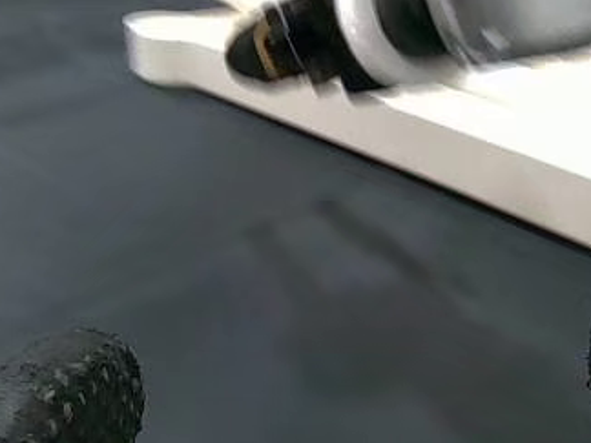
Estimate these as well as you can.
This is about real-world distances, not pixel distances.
How far from point (x=272, y=234) is point (x=473, y=124)?
=> The distance of point (x=473, y=124) from point (x=272, y=234) is about 124 millimetres.
Next, the distance between point (x=119, y=124) and point (x=296, y=412).
=> The distance separating point (x=119, y=124) and point (x=296, y=412) is roughly 250 millimetres.
Depth-wise, point (x=272, y=234) or point (x=59, y=310): which comes first?
=> Looking at point (x=272, y=234) and point (x=59, y=310), the camera sits closer to point (x=59, y=310).
How much deeper does point (x=119, y=124) sit in the image than point (x=285, y=201)?
=> Point (x=119, y=124) is farther from the camera than point (x=285, y=201) by 65 millimetres.
Camera distance of point (x=513, y=228)?
=> The distance between the lens and point (x=513, y=228) is 361 millimetres.
